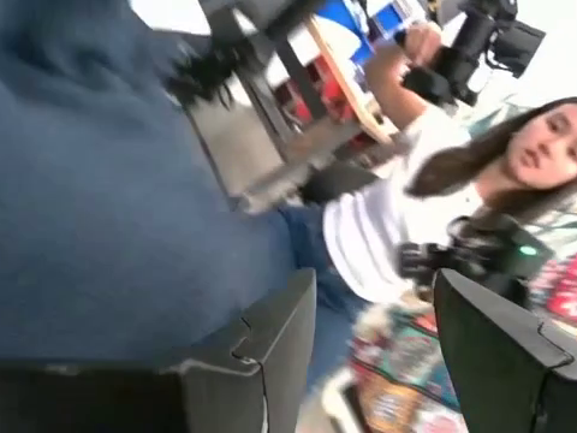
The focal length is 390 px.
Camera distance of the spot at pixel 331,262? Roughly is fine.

About 36 inches

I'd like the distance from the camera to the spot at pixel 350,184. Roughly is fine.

About 41 inches

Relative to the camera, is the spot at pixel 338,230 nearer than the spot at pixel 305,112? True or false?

True

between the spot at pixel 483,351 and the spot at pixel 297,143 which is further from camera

The spot at pixel 297,143

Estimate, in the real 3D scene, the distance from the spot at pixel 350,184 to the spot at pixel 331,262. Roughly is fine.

About 10 inches

